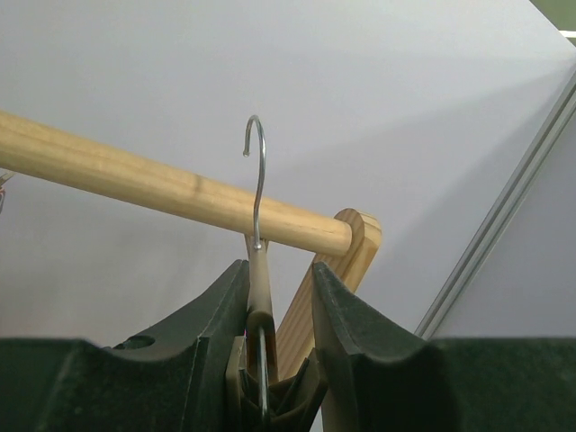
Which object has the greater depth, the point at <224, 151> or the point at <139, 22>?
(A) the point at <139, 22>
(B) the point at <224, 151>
B
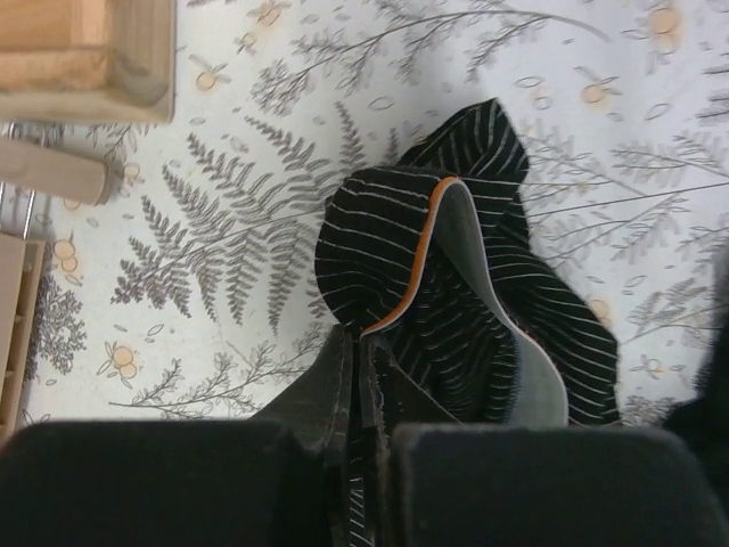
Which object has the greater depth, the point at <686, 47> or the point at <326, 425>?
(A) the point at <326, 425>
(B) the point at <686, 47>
B
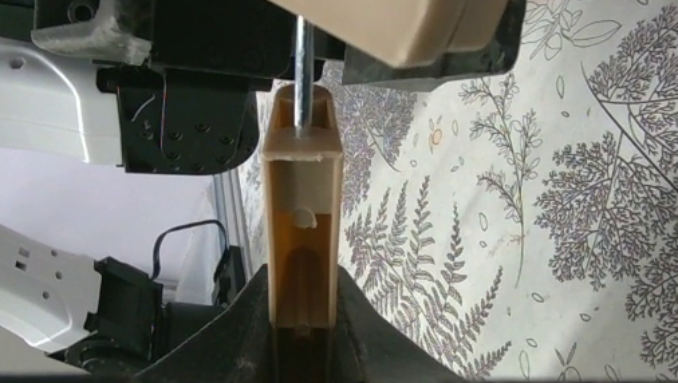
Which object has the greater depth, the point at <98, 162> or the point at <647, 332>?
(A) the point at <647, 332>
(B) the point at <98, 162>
B
